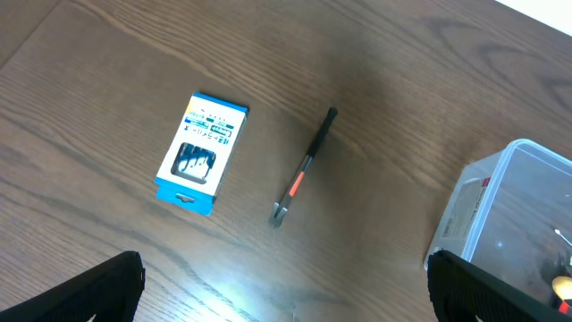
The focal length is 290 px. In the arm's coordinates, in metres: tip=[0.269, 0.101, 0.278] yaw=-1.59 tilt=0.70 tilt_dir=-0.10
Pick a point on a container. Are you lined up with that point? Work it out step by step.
Container: pixel (509, 206)
Going straight down, the gripper lands at: (270, 239)
Offset right in the image: about 0.335 m
Offset up in the image: about 0.048 m
Image right, in the arm's axes = (cos(yaw), sin(yaw)) = (cos(-1.59), sin(-1.59)) = (-0.019, -1.000)
Image up, in the arm's axes = (-sin(yaw), cos(yaw)) = (1.000, -0.019)
Move = offset right * image right + offset up * image up = 0.335 * (-0.019, -1.000) + 0.048 * (1.000, -0.019) = (0.042, -0.336) m
Goal = tip + move = (0.269, 0.101) + (0.042, -0.336) = (0.311, -0.235) m
Length of the move = sqrt(0.042^2 + (-0.336)^2) = 0.339 m
Lined up (within 0.02 m)? 0.339 >= 0.02, so no
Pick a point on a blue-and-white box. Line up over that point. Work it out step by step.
Blue-and-white box: pixel (193, 168)
Going straight down, the gripper lands at: (270, 239)
Offset right in the image: about -0.103 m
Offset up in the image: about 0.088 m
Image right, in the arm's axes = (cos(yaw), sin(yaw)) = (cos(-1.59), sin(-1.59)) = (-0.019, -1.000)
Image up, in the arm's axes = (-sin(yaw), cos(yaw)) = (1.000, -0.019)
Move = offset right * image right + offset up * image up = -0.103 * (-0.019, -1.000) + 0.088 * (1.000, -0.019) = (0.090, 0.101) m
Goal = tip + move = (0.269, 0.101) + (0.090, 0.101) = (0.359, 0.202) m
Length of the move = sqrt(0.090^2 + 0.101^2) = 0.135 m
Lined up before moving (within 0.02 m)? 0.135 >= 0.02, so no
